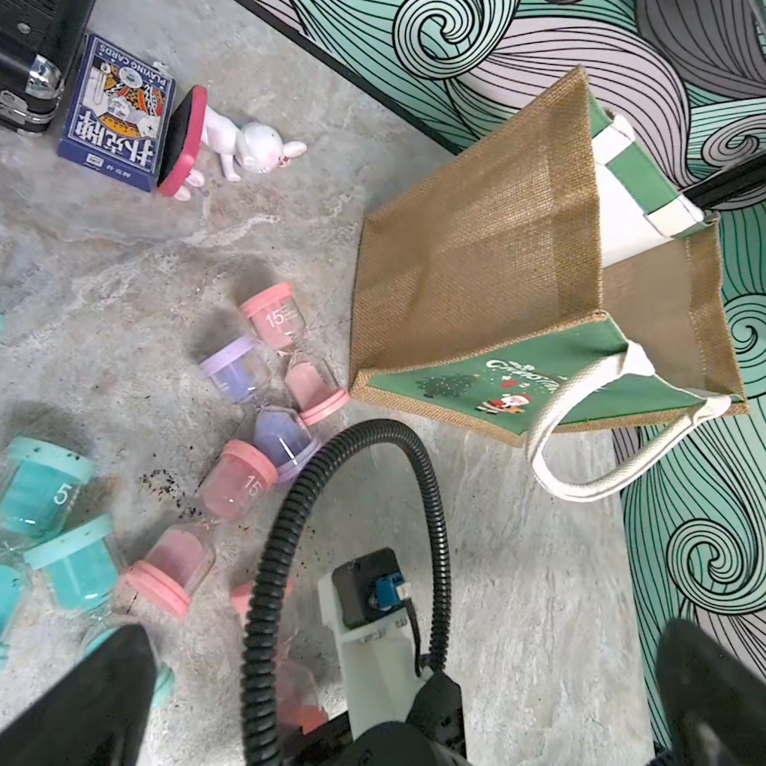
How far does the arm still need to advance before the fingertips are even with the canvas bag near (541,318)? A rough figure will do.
It's 24 cm.

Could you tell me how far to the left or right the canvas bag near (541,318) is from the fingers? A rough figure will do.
I'd say 9 cm right.

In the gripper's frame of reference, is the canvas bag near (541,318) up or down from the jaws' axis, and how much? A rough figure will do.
It's 4 cm down.

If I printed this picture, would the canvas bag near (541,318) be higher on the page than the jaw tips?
Yes.

